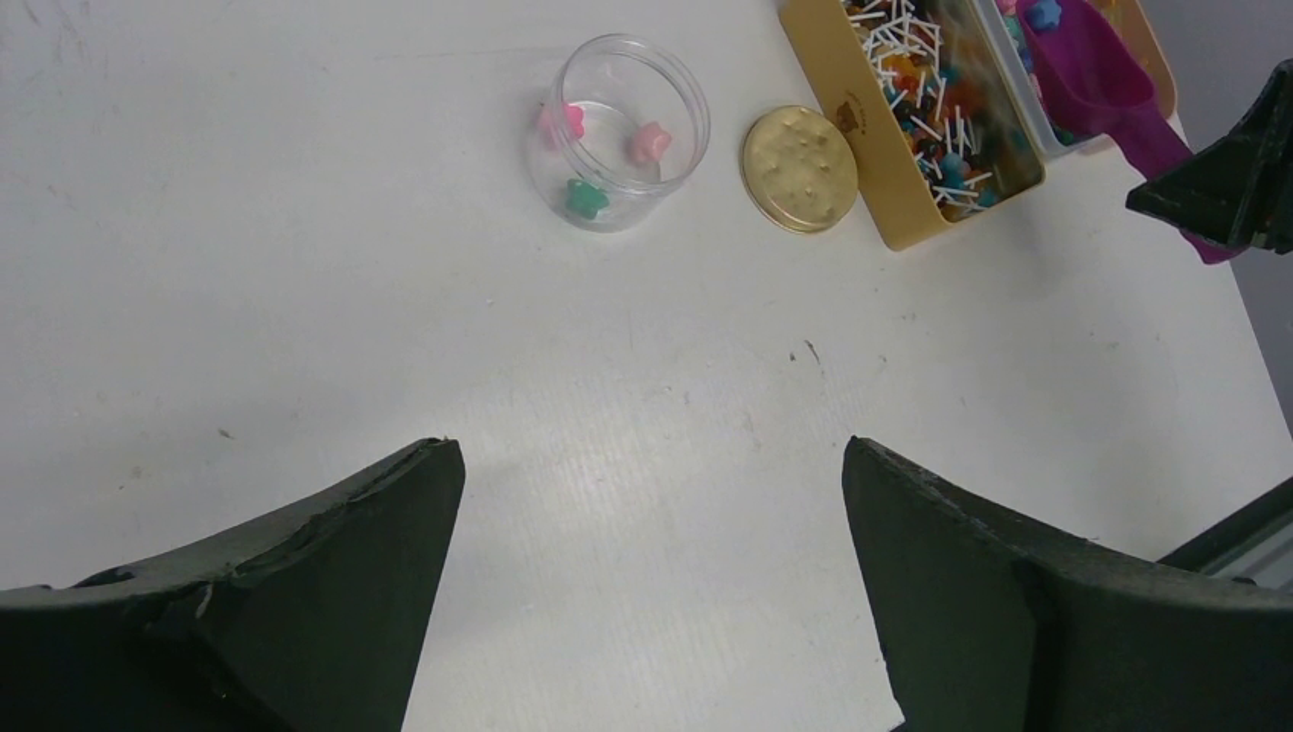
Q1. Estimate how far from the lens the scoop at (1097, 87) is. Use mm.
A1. About 452 millimetres.

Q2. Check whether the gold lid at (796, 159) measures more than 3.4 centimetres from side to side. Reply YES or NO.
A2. YES

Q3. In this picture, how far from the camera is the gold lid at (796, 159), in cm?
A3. Its depth is about 42.2 centimetres.

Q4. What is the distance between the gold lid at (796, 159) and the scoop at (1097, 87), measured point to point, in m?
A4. About 0.226 metres apart.

